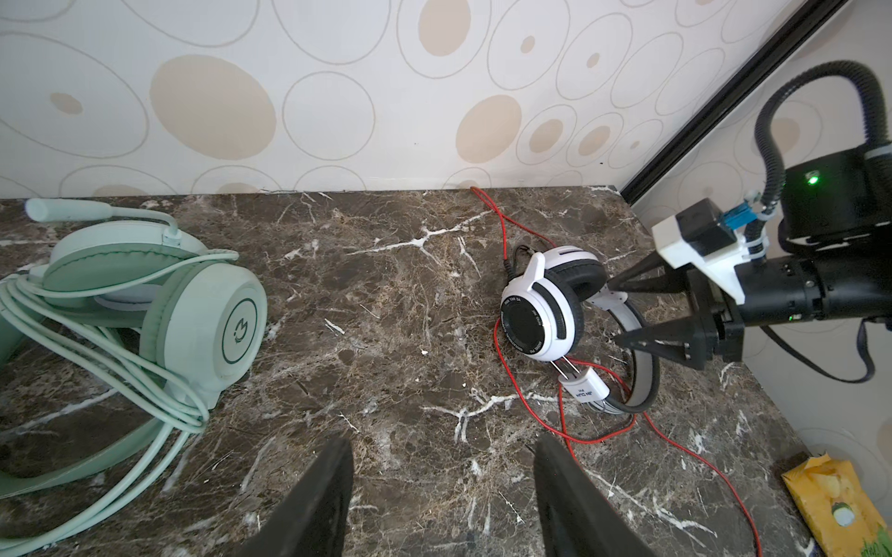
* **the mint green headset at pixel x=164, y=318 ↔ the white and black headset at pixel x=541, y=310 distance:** 12.5 in
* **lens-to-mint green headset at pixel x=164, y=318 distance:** 8.4 in
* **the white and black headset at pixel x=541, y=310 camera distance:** 13.1 in
